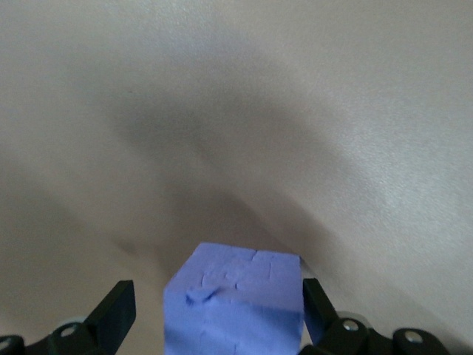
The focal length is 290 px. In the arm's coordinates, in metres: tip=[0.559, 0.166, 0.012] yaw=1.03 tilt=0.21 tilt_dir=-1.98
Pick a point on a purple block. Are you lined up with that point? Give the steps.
Purple block: at (236, 304)
Spot straight below the gripper: (219, 282)
Error right in the image ~ 0.020 m
Error up in the image ~ 0.018 m, ignoring height (the point only appears below the landing spot because of the viewpoint)
Image right, in the arm's axes = (cos(yaw), sin(yaw)) = (cos(1.03), sin(1.03)) = (0.515, 0.857)
Image up, in the arm's axes = (-sin(yaw), cos(yaw)) = (-0.857, 0.515)
Move = error right * image right + error up * image up = 0.020 * (0.515, 0.857) + 0.018 * (-0.857, 0.515) = (-0.005, 0.026) m
Goal = tip + move = (0.559, 0.166) + (-0.005, 0.026) = (0.554, 0.192) m
Length of the move = sqrt((-0.005)**2 + 0.026**2) = 0.026 m
Lined up (within 0.02 m)? 0.026 >= 0.02, so no
